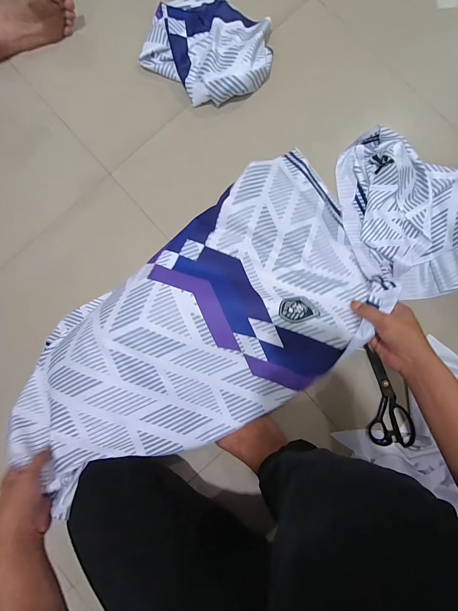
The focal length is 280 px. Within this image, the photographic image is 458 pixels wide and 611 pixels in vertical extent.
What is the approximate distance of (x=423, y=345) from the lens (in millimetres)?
412

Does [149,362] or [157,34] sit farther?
[157,34]

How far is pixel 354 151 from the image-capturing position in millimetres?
595

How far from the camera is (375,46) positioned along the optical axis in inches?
25.50

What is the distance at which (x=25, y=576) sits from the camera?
35.6 centimetres

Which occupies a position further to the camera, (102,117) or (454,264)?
(102,117)

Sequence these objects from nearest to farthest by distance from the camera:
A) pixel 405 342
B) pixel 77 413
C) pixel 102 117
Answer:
pixel 405 342 → pixel 77 413 → pixel 102 117

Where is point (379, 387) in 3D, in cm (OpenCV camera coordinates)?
(29.3, 16.1, 55.2)

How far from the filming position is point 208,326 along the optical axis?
0.508 metres

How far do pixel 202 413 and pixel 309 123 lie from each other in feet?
2.204

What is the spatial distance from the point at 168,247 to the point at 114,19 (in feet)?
1.878

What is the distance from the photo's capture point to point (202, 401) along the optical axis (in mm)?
523

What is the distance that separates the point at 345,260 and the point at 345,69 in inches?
18.24

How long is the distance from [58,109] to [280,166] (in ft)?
1.692

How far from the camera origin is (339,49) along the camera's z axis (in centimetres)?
65.6

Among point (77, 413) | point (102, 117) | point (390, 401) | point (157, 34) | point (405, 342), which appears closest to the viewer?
point (405, 342)

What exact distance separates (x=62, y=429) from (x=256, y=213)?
0.515m

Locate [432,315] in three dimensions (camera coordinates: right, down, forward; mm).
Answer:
(467, 25, 656)

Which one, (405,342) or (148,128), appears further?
(148,128)

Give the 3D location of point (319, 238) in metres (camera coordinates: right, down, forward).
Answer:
(0.175, -0.129, 0.557)

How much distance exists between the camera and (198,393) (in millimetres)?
523

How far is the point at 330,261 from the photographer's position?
545mm

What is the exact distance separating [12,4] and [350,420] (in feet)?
3.479
